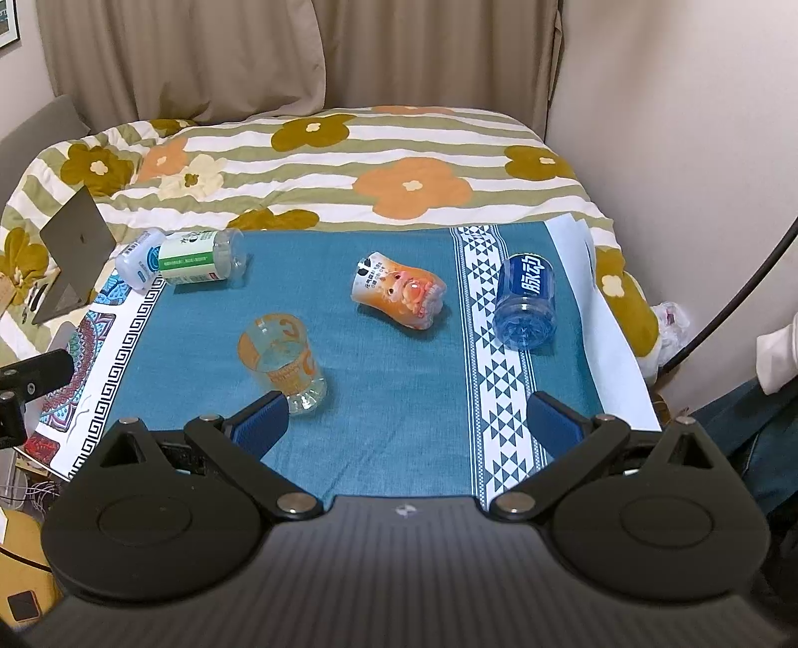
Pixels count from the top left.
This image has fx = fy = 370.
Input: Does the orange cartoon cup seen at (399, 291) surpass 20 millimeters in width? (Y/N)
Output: Y.
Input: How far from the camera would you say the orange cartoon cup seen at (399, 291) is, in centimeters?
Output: Depth: 35.9 centimeters.
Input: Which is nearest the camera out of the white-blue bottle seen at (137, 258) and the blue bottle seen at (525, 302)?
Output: The blue bottle.
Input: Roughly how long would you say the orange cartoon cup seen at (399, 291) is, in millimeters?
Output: around 96 millimeters
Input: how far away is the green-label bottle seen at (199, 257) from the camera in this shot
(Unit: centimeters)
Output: The green-label bottle seen at (199, 257) sits about 39.4 centimeters away.
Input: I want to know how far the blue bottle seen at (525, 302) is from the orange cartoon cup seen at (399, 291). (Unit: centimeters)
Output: I'd say 12.2 centimeters.
